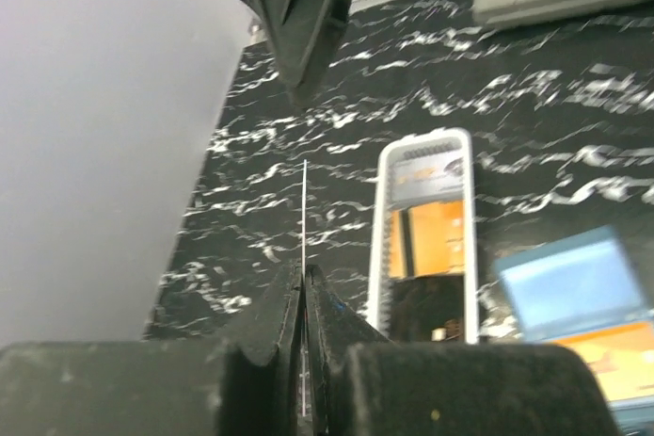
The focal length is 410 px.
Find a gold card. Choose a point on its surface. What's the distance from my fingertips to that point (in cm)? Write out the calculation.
Where the fingertips would meet: at (302, 271), depth: about 14.9 cm
Gold card: at (622, 351), depth: about 33.2 cm
Forward = object depth - fingertip depth = 33.2 - 14.9 = 18.3 cm
Right of the fingertips: about 26.2 cm
Down from the fingertips: about 8.8 cm
Total distance = sqrt(forward^2 + right^2 + down^2) = sqrt(18.3^2 + 26.2^2 + 8.8^2) = 33.1 cm
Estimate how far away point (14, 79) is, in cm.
51.7
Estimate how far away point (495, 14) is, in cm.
51.8
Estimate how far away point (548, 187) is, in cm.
42.8
